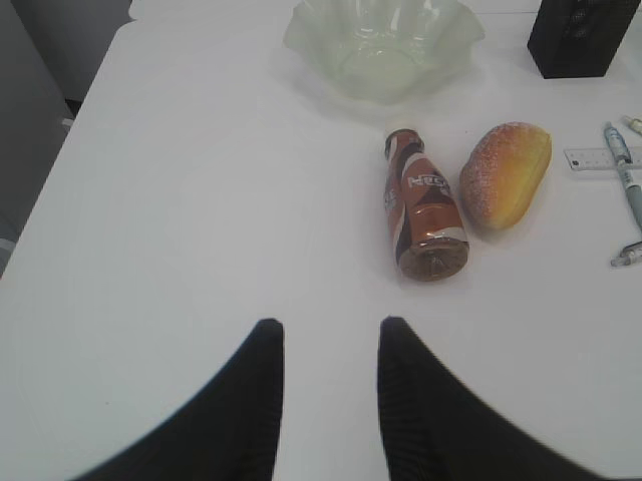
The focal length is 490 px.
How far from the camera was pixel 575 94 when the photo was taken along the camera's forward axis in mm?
562

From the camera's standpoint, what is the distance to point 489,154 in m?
0.42

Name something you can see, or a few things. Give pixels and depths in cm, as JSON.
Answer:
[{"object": "coffee", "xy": [422, 206], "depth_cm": 38.7}]

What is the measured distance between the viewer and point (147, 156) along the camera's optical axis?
51.2 cm

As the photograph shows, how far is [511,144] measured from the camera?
1.390ft

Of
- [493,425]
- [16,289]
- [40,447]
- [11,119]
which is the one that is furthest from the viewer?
[11,119]

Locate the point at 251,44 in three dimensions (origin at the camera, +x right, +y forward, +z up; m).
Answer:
(-0.091, 0.641, 0.232)

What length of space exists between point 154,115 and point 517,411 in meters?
0.46

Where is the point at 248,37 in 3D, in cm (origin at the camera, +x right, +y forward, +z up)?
(-9.6, 65.1, 24.5)

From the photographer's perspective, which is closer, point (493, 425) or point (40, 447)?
point (493, 425)

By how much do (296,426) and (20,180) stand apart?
1.14 m

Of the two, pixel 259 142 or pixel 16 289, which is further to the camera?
pixel 259 142

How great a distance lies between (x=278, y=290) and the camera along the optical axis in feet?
1.34

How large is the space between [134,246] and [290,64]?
304 mm

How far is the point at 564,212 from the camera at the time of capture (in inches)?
17.86

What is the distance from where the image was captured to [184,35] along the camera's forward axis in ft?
2.16

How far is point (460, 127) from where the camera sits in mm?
532

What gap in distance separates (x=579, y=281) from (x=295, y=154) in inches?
11.25
